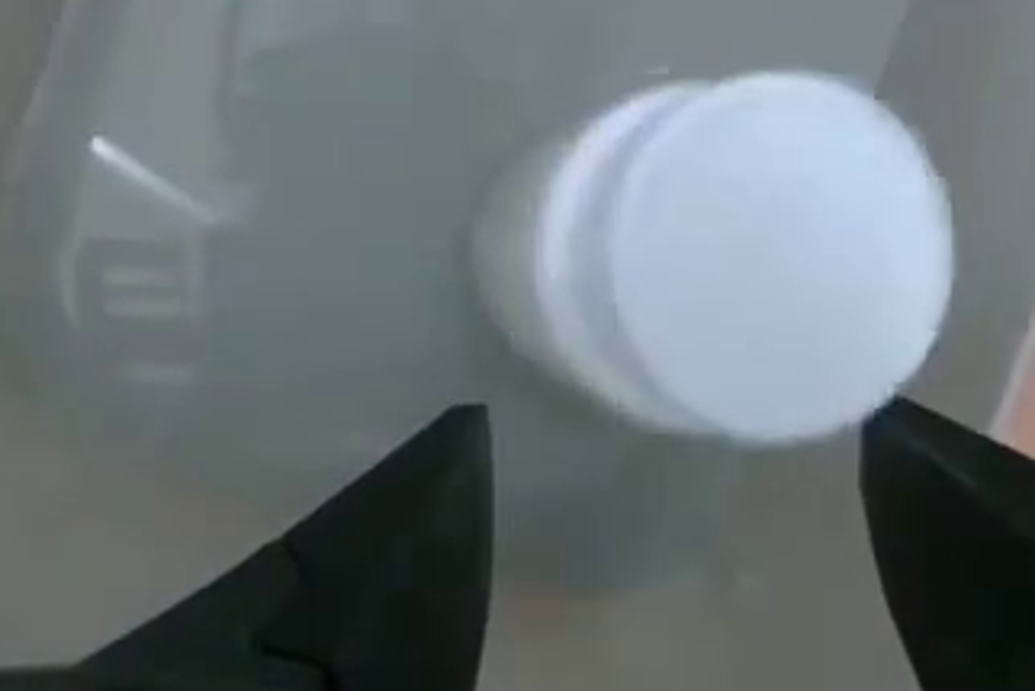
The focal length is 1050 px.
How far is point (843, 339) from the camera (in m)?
0.097
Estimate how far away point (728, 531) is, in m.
0.171
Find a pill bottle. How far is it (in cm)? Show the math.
Pixel: (721, 265)
Endpoints: (713, 81), (713, 435)
Span in pixels = 435 - 81 = 354 px
Actual span ≈ 3.2 cm
Distance = focal length × actual span / span in pixels = 1050 × 3.2 / 354 = 9.5 cm
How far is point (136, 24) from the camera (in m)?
0.145
